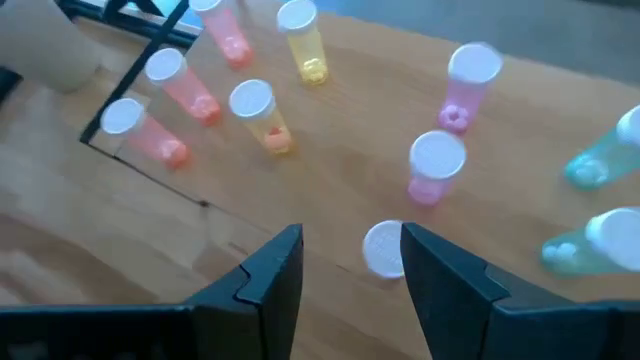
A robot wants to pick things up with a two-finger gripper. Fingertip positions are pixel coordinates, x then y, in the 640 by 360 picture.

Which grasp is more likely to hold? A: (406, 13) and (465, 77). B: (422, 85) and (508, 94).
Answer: B

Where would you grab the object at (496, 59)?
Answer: [[425, 84], [504, 105]]

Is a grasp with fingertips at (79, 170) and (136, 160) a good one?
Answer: No

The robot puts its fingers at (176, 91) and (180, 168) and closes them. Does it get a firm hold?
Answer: No

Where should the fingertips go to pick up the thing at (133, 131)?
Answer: [[122, 142], [179, 136]]

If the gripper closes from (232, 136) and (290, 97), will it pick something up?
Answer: Yes

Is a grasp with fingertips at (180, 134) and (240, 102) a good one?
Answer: No

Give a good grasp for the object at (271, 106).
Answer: [[236, 142], [296, 104]]

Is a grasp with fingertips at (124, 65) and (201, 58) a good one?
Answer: No

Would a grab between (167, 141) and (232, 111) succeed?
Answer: No

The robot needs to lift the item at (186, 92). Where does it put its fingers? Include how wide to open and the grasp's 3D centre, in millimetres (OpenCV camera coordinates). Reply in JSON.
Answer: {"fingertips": [[157, 104], [218, 75]], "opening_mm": 52, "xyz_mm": [-106, -69, 245]}

